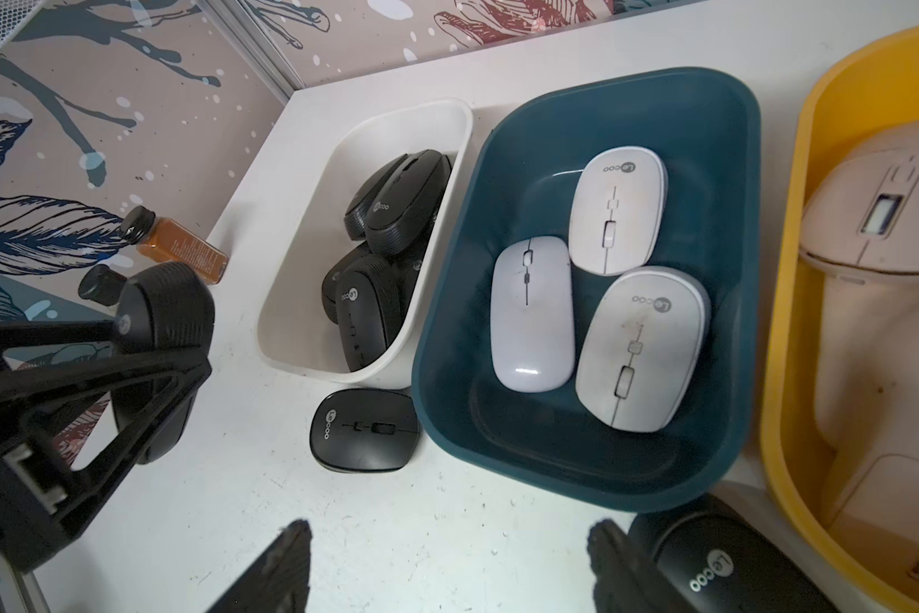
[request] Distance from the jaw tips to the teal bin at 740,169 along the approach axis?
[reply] 15.1 cm from the fingertips.
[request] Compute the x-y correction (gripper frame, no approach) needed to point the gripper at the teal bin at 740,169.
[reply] Go 15.2 cm to the right and 6.8 cm up.
